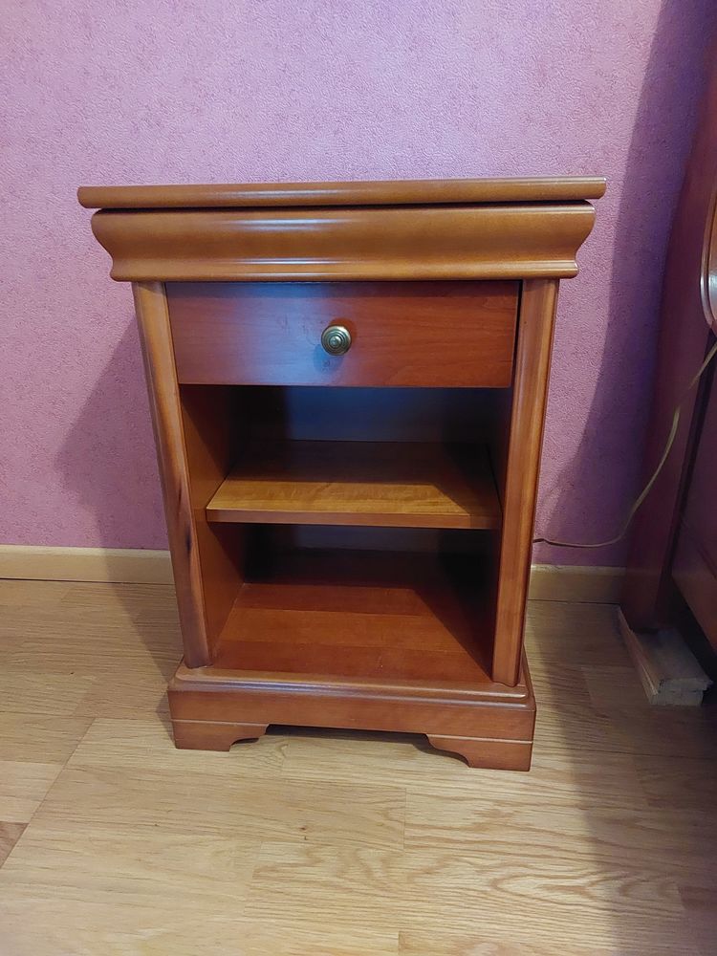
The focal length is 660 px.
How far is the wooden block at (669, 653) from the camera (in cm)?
106.0
